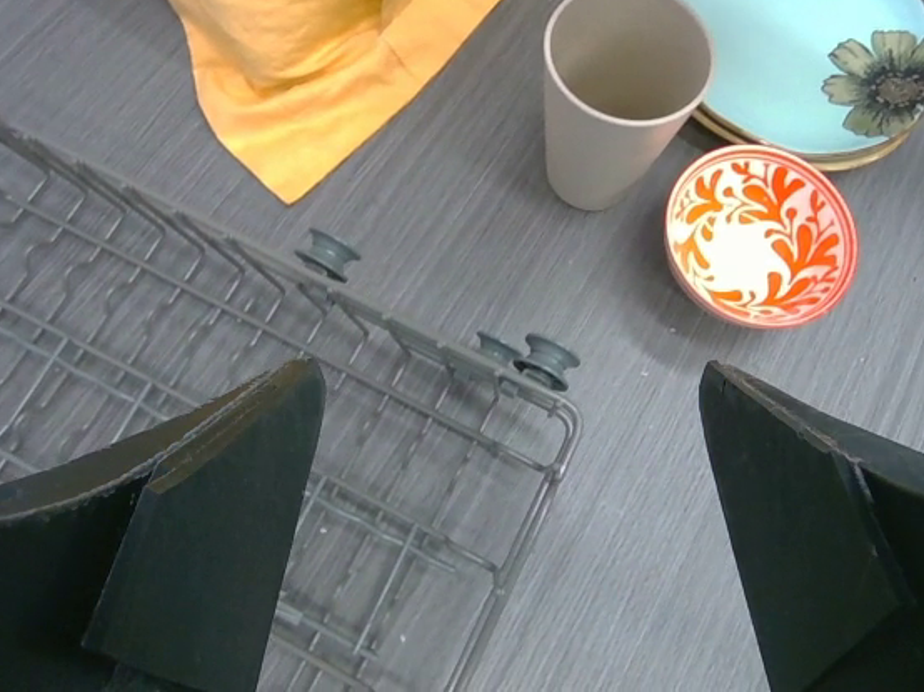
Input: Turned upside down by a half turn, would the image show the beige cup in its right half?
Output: no
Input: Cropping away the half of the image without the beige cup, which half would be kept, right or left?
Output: right
